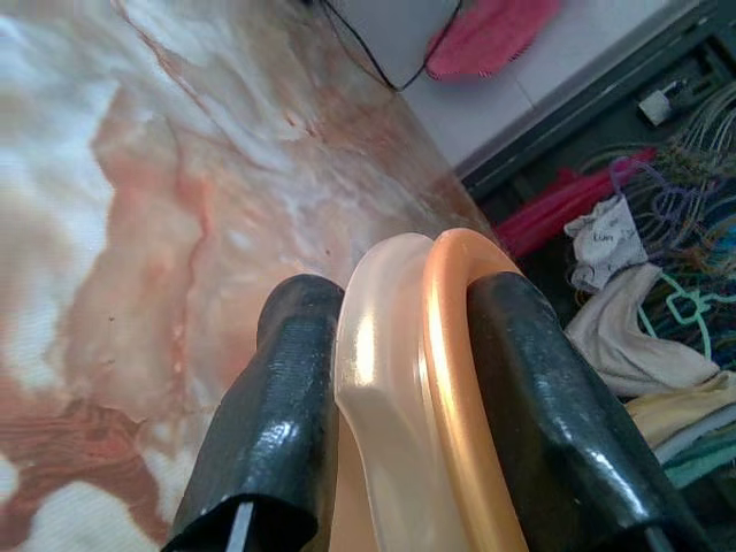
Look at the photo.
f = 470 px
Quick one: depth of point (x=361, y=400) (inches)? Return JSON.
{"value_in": 2.5}

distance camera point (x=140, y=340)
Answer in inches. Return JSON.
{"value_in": 5.6}

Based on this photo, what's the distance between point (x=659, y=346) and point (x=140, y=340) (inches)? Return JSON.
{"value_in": 26.6}

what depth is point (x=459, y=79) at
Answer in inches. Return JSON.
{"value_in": 30.8}

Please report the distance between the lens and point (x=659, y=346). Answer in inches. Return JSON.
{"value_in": 24.6}

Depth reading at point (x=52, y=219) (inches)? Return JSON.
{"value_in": 5.6}

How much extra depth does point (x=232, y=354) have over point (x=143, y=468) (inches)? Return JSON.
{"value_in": 1.8}

